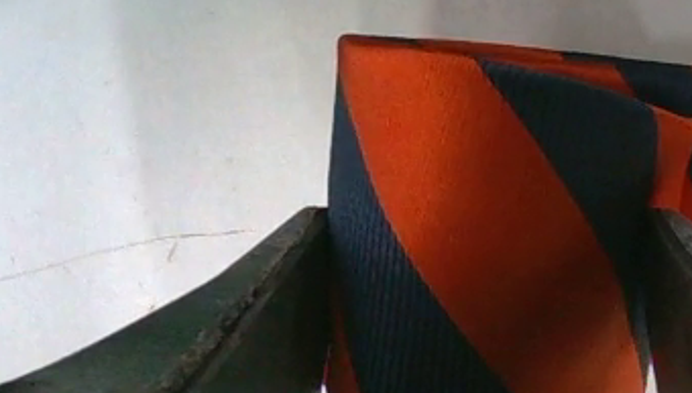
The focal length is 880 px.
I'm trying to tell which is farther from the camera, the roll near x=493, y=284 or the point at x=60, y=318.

The point at x=60, y=318

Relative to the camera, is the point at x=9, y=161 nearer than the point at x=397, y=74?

No

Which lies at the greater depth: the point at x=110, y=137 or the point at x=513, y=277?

The point at x=110, y=137

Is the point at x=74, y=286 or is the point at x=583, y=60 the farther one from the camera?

The point at x=74, y=286

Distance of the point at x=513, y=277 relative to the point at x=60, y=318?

0.206 m

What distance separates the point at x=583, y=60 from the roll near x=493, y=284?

0.068 m

